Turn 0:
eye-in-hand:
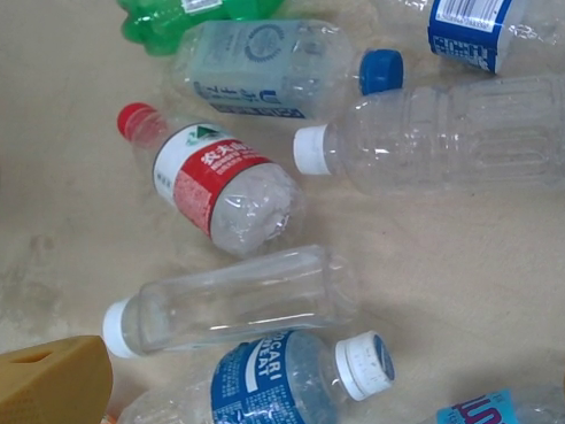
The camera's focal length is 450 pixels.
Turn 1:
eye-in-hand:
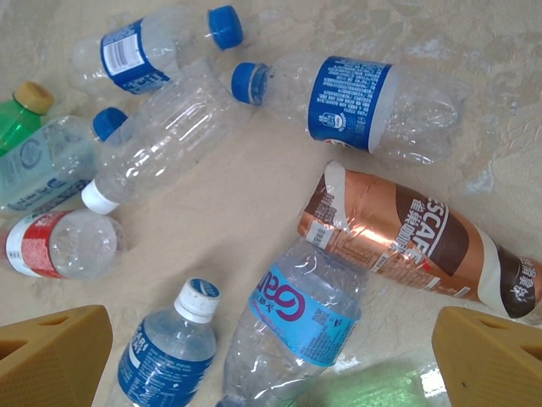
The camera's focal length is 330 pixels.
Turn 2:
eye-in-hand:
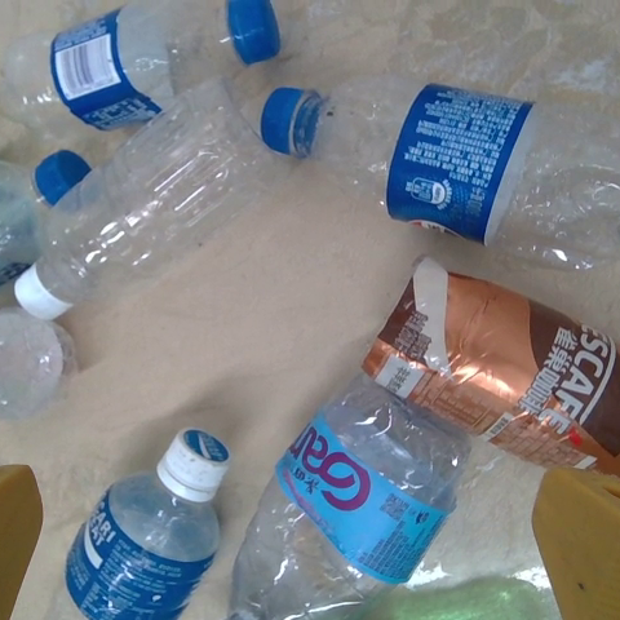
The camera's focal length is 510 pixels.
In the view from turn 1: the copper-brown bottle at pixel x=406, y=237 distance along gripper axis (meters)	0.09
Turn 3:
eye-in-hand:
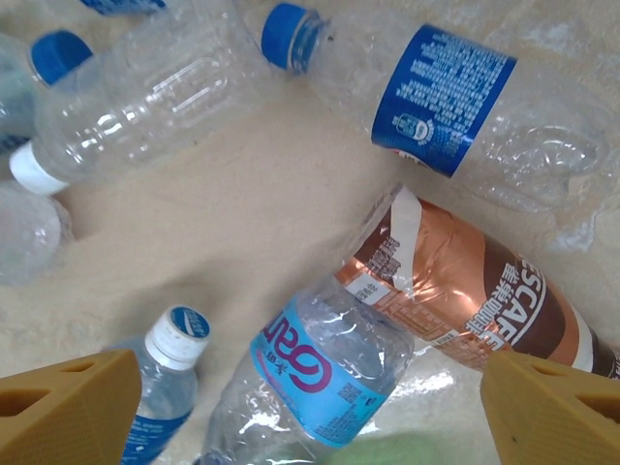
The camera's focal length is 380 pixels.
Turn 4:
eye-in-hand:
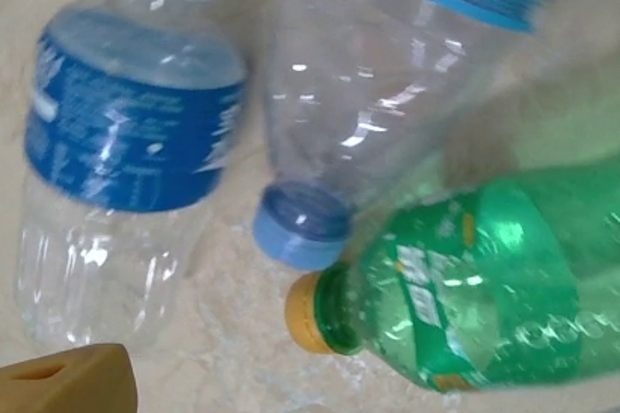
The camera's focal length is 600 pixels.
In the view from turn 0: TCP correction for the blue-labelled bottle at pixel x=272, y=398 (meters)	0.03 to the left, then 0.12 down
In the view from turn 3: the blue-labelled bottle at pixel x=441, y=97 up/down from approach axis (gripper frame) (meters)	0.05 up
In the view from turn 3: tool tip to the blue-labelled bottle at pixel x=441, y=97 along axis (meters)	0.09
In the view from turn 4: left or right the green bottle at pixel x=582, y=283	right
